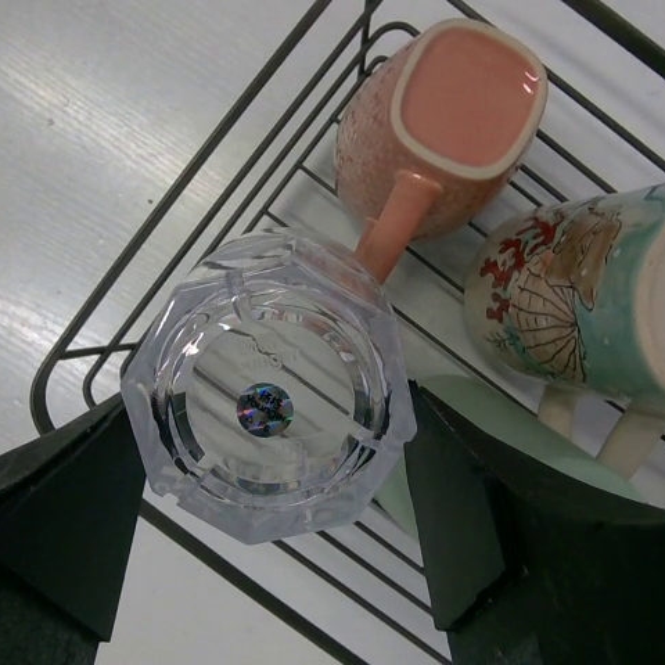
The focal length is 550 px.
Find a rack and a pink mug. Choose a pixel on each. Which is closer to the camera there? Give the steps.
Rack: at (283, 173), depth: about 30.9 cm
Pink mug: at (438, 128), depth: about 18.4 cm
Compare the depths: 18.4 < 30.9
Closer to the camera: pink mug
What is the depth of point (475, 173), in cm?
18.5
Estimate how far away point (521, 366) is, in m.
0.25
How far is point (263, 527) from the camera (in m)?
0.12
